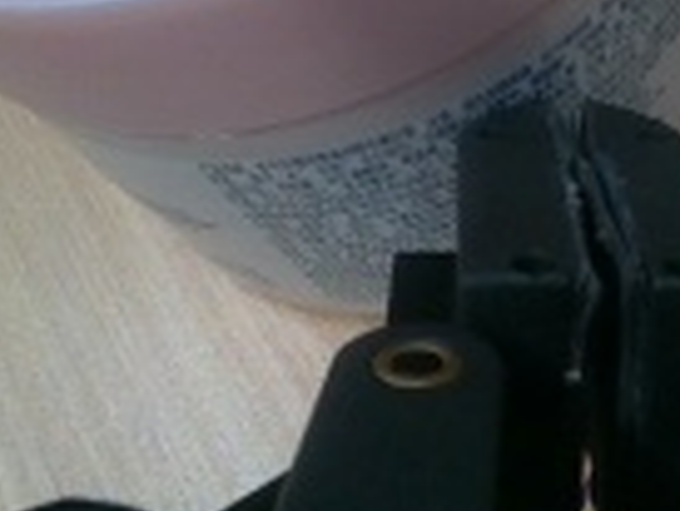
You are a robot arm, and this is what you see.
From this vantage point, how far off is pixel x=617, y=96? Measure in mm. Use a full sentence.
Measured from the camera, pixel x=617, y=96 is 94 millimeters away.
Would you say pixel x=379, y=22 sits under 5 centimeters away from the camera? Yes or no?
no
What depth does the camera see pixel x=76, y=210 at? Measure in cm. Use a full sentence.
From the lens, pixel x=76, y=210 is about 17 centimeters away.
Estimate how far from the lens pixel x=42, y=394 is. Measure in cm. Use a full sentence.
From where the picture was taken, pixel x=42, y=394 is about 16 centimeters away.
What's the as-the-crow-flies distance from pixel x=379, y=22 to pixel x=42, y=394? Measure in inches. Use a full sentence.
The real-world distance between pixel x=379, y=22 and pixel x=42, y=394 is approximately 4 inches.
